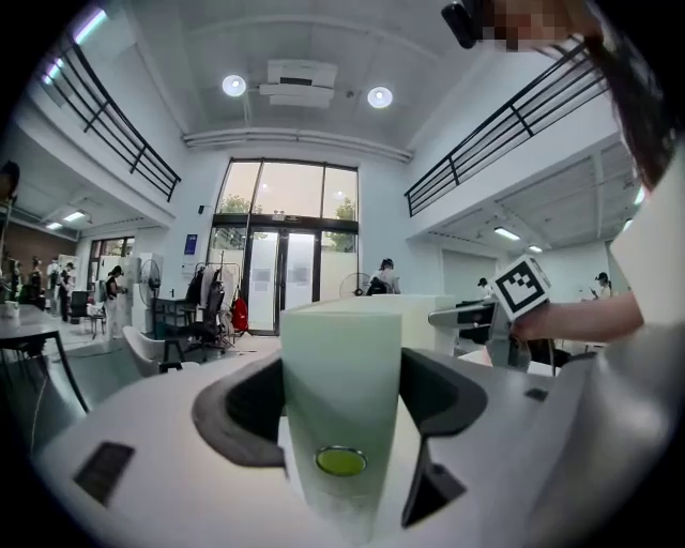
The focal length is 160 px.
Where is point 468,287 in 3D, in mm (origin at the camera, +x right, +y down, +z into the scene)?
(3806, 490, 4152)

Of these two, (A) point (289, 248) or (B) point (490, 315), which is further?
(A) point (289, 248)

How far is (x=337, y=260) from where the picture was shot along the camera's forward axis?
3.723 metres

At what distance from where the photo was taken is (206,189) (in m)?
2.906

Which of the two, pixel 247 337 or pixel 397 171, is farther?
pixel 397 171

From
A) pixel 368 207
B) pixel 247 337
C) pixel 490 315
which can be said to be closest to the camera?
pixel 490 315

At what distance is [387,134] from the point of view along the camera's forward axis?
3.741 metres

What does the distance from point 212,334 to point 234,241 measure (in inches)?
86.02

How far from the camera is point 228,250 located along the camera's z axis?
125.33 inches

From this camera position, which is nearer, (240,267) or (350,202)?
(240,267)

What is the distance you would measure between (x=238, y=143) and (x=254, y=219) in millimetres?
2305

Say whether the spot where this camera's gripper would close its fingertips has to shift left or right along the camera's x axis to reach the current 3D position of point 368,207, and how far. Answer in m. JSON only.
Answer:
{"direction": "right", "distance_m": 0.631}

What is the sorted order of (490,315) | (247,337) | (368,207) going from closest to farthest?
(490,315)
(247,337)
(368,207)

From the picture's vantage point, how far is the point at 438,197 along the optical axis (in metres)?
2.939

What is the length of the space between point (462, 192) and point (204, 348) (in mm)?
4955

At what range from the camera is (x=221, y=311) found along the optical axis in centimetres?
243.4

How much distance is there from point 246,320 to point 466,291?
5721mm

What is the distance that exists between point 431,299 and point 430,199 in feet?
12.529

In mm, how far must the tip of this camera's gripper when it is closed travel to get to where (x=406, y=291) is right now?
3885

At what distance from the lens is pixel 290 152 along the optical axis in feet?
11.576

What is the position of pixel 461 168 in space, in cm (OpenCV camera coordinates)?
(217.8, -188.4, 224.7)

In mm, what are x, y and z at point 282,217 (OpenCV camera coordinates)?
(-1392, -1230, 3467)

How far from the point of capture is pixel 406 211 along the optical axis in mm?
3965

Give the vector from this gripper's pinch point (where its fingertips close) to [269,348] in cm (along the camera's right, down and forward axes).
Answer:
(-130.1, 130.7, 242.2)

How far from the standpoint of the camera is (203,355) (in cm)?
179.4

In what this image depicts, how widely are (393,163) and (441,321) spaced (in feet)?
17.161

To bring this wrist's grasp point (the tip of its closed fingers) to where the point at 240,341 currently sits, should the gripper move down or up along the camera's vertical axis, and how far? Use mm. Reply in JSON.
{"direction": "down", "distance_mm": 1294}
